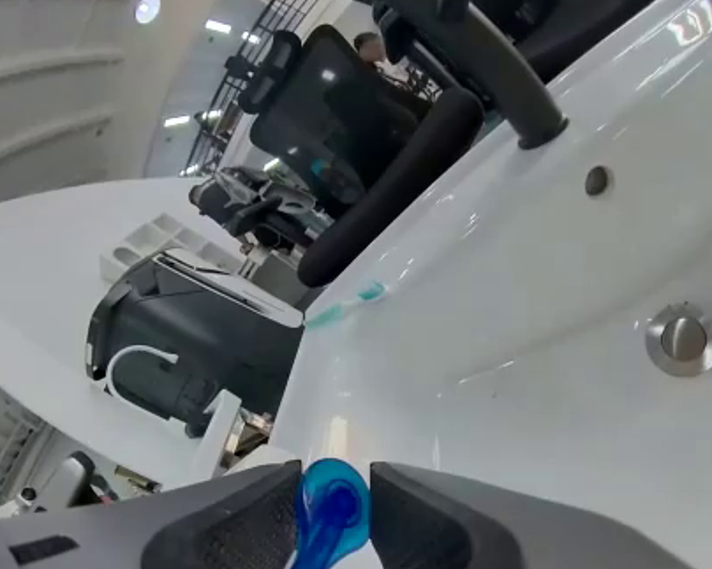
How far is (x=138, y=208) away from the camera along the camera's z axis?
248.7 cm

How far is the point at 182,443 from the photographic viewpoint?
3.007ft

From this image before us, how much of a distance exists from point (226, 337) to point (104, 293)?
1.720m

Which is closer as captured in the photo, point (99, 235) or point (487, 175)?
point (487, 175)

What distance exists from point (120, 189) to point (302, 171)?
10.500 ft

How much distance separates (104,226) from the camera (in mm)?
2064

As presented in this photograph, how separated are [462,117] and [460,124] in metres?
0.013

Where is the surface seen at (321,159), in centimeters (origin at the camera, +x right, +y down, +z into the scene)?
(-11.8, -45.5, 93.4)

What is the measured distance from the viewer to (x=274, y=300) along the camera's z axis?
1.351 meters

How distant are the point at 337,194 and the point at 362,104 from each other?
0.316m

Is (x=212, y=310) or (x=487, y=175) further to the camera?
(x=212, y=310)

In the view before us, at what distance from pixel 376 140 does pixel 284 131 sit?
0.362 m

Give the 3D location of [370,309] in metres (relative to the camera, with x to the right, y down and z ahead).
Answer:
(0.015, 0.024, 0.264)

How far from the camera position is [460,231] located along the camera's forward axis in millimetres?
217

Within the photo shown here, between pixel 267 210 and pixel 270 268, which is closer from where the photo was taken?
pixel 267 210

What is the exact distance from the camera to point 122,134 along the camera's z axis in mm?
4353

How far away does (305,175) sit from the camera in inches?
38.13

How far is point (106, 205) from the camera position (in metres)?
2.260

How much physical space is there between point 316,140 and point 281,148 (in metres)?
0.157

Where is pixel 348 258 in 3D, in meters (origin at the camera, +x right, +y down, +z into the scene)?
(-0.015, -0.052, 0.526)

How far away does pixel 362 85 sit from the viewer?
2.606 ft

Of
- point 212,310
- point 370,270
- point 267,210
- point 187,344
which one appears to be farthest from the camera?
point 212,310

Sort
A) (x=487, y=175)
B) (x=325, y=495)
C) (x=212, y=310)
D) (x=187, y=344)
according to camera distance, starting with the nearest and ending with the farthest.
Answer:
(x=325, y=495)
(x=487, y=175)
(x=187, y=344)
(x=212, y=310)
